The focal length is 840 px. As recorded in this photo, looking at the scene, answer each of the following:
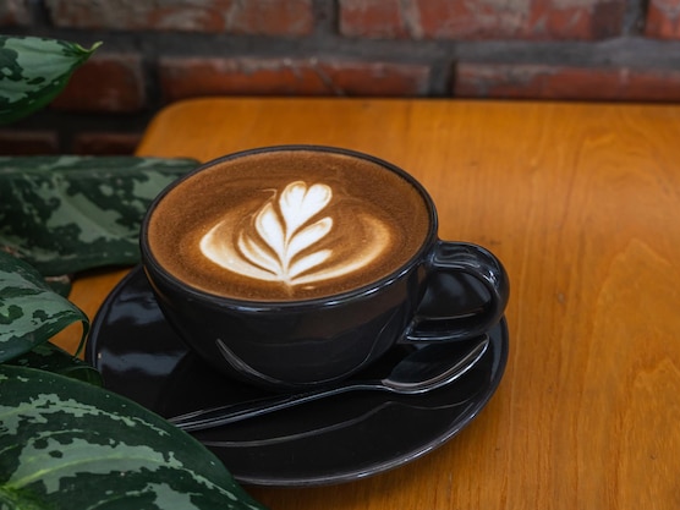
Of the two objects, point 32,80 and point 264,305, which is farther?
point 32,80

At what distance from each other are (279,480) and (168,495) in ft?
0.23

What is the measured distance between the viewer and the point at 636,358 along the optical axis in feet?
1.56

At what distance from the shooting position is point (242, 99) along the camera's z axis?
0.77 metres

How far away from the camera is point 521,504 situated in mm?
394

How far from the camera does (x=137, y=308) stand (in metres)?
0.50

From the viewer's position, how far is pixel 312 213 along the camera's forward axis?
47cm

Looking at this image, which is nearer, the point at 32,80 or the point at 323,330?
the point at 323,330

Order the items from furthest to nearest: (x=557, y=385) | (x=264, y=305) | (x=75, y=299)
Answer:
(x=75, y=299) → (x=557, y=385) → (x=264, y=305)

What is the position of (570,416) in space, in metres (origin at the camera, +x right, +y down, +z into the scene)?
(0.12, 0.08, 0.44)

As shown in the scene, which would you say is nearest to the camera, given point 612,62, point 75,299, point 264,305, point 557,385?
point 264,305

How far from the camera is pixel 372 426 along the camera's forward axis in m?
0.41

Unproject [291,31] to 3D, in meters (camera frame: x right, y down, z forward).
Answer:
(-0.05, -0.22, 0.81)

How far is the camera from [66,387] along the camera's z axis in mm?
366

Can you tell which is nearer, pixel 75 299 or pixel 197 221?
pixel 197 221

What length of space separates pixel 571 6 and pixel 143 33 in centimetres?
41

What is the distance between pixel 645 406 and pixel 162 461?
0.84 feet

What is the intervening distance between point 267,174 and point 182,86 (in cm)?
40

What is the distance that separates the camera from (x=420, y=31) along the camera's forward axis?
31.4 inches

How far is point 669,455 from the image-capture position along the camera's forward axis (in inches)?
16.3

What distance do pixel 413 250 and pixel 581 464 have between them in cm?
13

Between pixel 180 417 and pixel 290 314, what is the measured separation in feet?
0.28

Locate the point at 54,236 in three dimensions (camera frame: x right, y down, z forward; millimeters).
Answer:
(-201, -13, 589)
